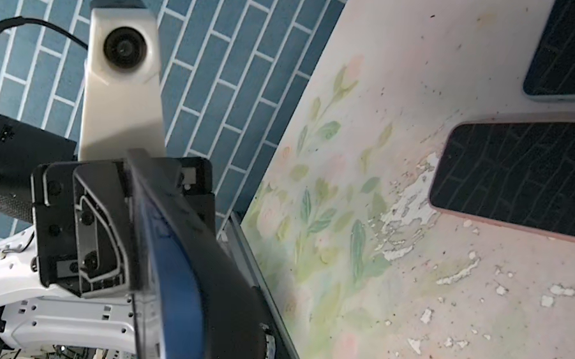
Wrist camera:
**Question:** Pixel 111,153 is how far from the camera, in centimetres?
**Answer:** 20.1 cm

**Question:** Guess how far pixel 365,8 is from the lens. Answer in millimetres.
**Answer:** 639 mm

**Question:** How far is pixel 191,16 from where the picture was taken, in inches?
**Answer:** 26.5 in

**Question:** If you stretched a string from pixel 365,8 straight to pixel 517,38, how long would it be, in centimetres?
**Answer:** 26.4 cm

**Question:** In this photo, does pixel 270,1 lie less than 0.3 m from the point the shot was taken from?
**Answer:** No

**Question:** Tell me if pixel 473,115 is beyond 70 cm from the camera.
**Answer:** No

